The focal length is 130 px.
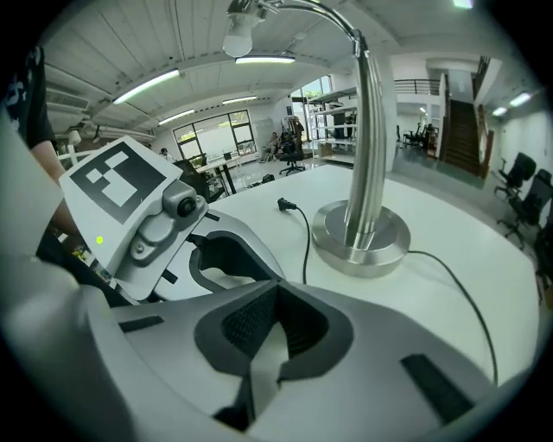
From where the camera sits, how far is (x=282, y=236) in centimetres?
23.2

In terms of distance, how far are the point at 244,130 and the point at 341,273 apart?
578.4 cm

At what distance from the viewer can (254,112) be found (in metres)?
4.224

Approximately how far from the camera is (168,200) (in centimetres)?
8.1

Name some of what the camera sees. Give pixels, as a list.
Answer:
- bulb (238, 39)

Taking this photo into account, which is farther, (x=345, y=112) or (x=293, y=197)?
(x=345, y=112)

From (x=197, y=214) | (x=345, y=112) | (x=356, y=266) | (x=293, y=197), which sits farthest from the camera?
(x=345, y=112)

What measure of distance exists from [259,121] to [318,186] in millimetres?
5583

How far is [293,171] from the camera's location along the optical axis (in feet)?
9.930

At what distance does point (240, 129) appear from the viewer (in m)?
4.437

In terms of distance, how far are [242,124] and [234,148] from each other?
1.011 meters

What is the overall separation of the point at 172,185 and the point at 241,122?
581.1 centimetres

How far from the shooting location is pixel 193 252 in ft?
0.317

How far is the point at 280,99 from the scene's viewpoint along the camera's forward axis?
13.241 feet

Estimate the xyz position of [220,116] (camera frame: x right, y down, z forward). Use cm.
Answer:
(-222.2, -390.6, 401.1)

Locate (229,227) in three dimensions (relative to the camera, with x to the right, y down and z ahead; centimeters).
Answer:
(-5.0, 0.9, 12.7)

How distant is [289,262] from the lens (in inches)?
7.14
